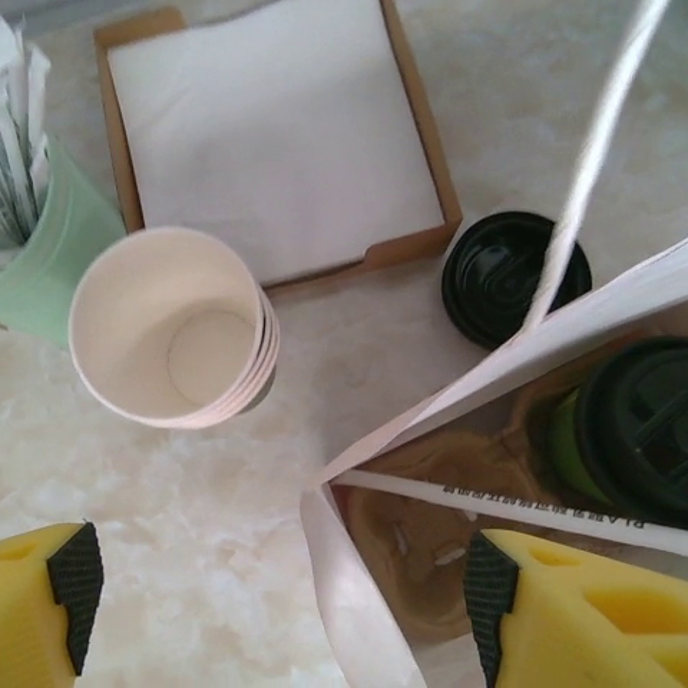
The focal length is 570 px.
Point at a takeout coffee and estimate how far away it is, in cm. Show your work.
Location: (658, 432)
Edge pixels: (657, 338), (657, 522)
Size in the image = 522 − 338 = 184 px
Actual size ≈ 8.2 cm
Distance = focal length × actual size / size in the image = 570 × 8.2 / 184 = 25.4 cm
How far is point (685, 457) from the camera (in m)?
0.241
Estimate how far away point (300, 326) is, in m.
0.401
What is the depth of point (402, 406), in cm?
38.3
